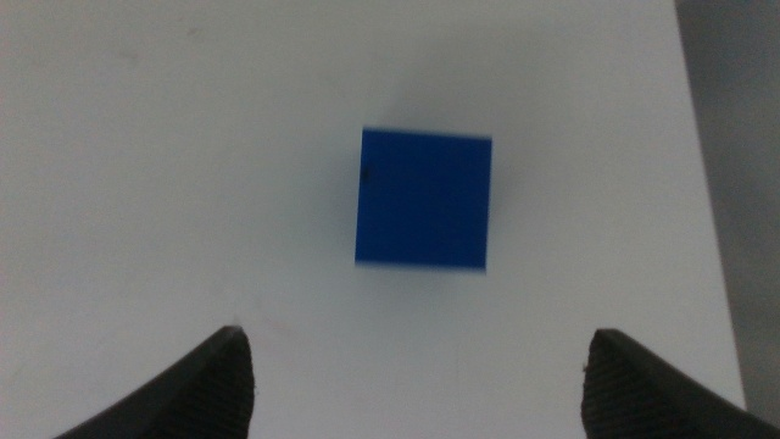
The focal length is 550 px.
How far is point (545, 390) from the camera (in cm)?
25.3
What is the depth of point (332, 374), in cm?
25.1
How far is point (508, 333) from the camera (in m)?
0.255
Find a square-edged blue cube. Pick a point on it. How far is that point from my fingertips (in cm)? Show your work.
Where the fingertips would meet: at (415, 371), depth ≈ 11.9 cm
Square-edged blue cube: at (423, 196), depth ≈ 20.6 cm
Ahead = object depth - fingertip depth = 20.6 - 11.9 = 8.7 cm
Right of the fingertips ≈ 0.8 cm
Down from the fingertips ≈ -4.2 cm
Distance = √(ahead² + right² + down²) = √(8.7² + 0.8² + (-4.2)²) = 9.7 cm
